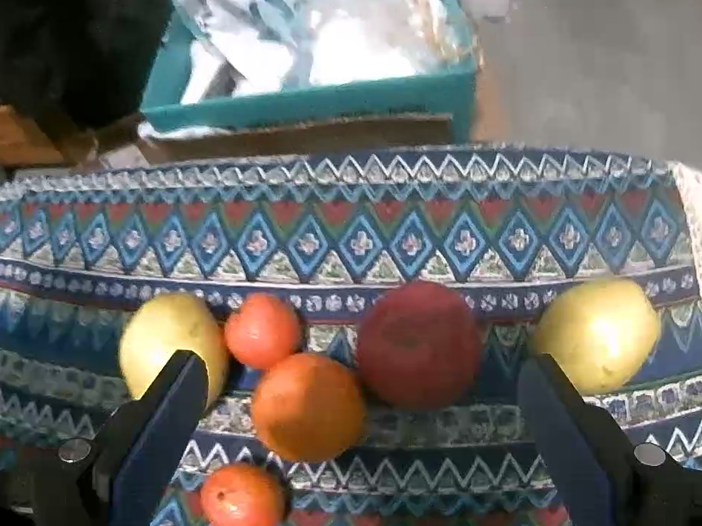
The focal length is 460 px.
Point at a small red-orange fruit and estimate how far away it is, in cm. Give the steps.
Position in the image: (262, 330)
Edges: (238, 360), (291, 305)
Size in the image = √((291 - 238)² + (360 - 305)²) = 76 px
Physical size ≈ 4.6 cm
Distance = focal length × physical size / size in the image = 460 × 4.6 / 76 = 27.8 cm
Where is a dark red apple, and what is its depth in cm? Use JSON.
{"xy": [419, 344], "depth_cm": 22.7}
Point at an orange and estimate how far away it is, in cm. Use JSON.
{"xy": [308, 407], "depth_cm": 22.4}
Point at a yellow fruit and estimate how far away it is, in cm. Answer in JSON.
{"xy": [595, 334], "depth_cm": 21.2}
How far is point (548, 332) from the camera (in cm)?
23.3
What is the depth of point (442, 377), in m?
0.226
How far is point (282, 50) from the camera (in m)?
0.473
